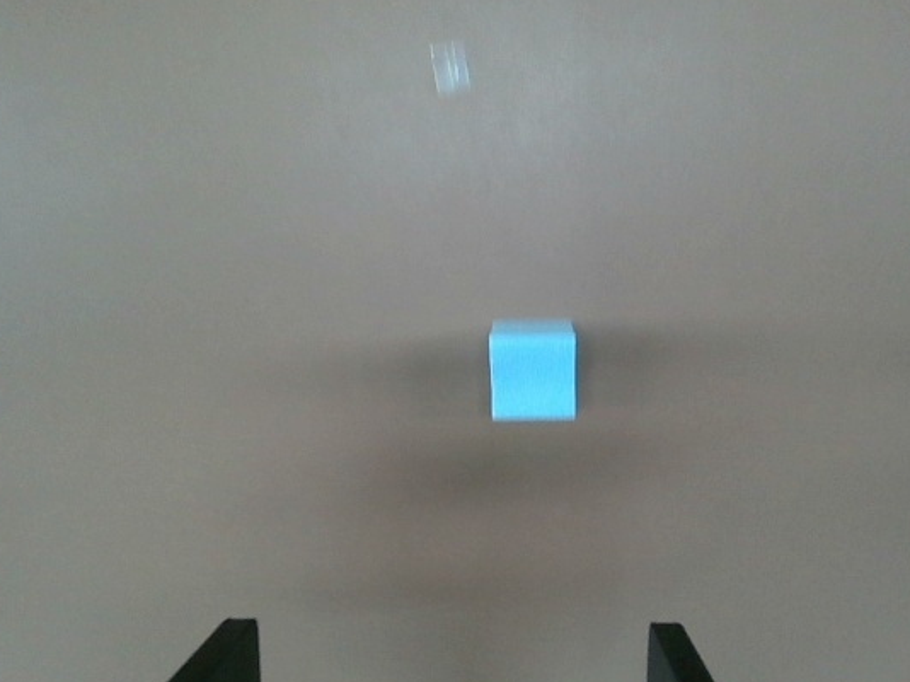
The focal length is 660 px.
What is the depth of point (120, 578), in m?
0.592
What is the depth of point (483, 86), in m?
0.468
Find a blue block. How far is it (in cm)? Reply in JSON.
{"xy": [532, 352], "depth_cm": 45.8}
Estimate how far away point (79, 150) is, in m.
0.488
